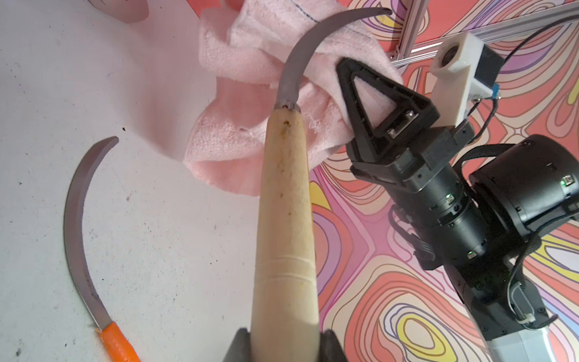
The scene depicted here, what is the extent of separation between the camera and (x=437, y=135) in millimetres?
204

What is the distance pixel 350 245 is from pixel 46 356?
2.187ft

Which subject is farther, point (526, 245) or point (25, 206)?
point (526, 245)

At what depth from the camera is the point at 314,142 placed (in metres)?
0.238

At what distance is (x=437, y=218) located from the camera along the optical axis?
247 millimetres

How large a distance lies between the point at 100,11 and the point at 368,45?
277 mm

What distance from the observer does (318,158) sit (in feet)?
0.827

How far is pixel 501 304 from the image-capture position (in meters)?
0.239

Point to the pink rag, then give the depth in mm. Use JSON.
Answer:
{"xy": [259, 51], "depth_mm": 231}

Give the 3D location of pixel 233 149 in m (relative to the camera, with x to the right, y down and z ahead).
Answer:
(-0.054, -0.028, 0.260)

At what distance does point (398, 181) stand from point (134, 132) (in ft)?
0.915

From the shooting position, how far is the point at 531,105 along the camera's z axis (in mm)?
716

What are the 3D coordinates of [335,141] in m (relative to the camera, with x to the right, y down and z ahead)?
(0.041, -0.032, 0.242)

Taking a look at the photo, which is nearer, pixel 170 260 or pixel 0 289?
pixel 0 289

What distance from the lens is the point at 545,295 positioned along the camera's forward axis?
64.4 centimetres

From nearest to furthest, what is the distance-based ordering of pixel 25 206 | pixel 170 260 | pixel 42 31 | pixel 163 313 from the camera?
pixel 25 206
pixel 42 31
pixel 163 313
pixel 170 260

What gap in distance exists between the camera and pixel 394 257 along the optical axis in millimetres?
720

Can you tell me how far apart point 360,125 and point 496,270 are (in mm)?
176
